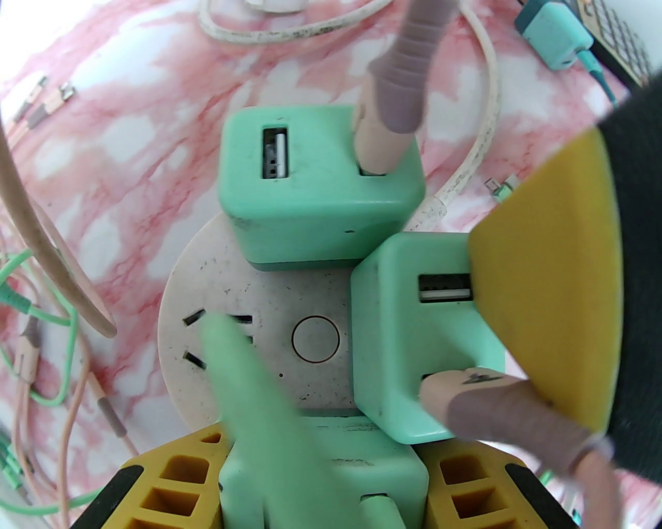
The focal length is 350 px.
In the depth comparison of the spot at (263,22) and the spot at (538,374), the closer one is the spot at (538,374).
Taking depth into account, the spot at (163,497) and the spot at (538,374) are seven centimetres apart.
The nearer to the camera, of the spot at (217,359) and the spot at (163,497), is the spot at (163,497).
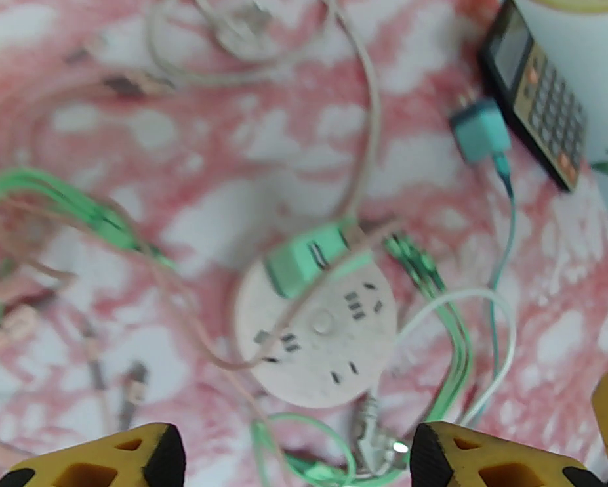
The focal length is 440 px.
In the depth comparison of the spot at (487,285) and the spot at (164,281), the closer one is the spot at (164,281).
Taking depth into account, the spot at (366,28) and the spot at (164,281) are twenty-seven centimetres apart.
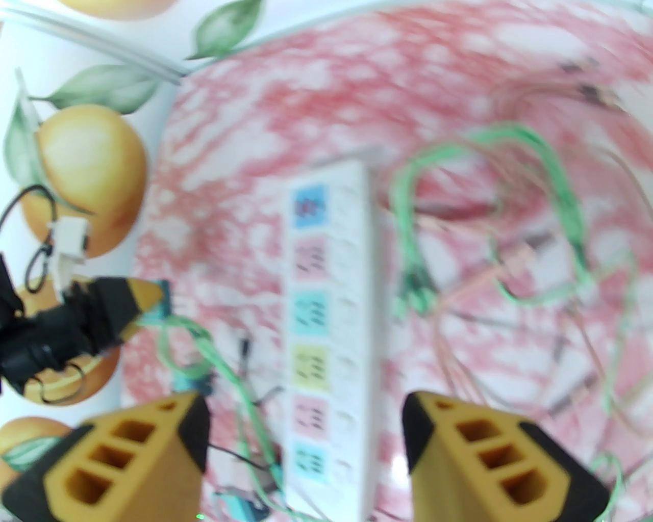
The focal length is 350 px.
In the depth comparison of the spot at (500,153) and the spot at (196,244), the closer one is the spot at (500,153).
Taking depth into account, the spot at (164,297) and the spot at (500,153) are thirty-two centimetres apart.
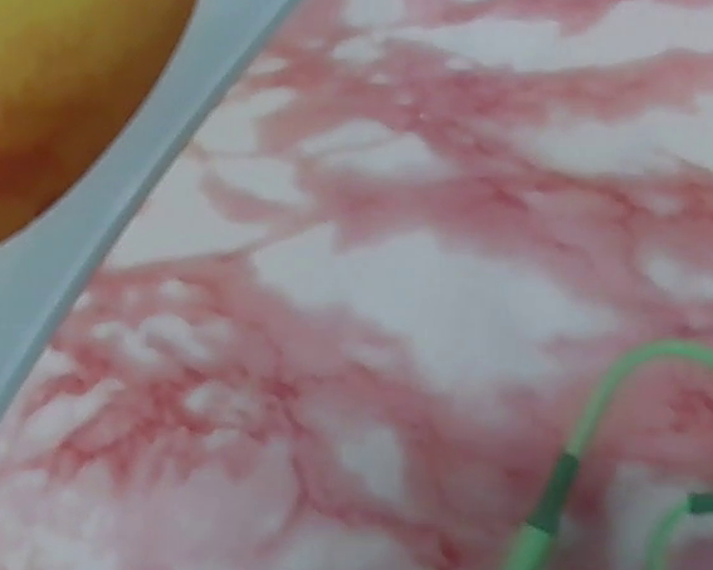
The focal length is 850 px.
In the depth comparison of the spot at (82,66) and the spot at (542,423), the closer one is the spot at (542,423).
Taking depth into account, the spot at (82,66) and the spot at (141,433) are eighteen centimetres apart.
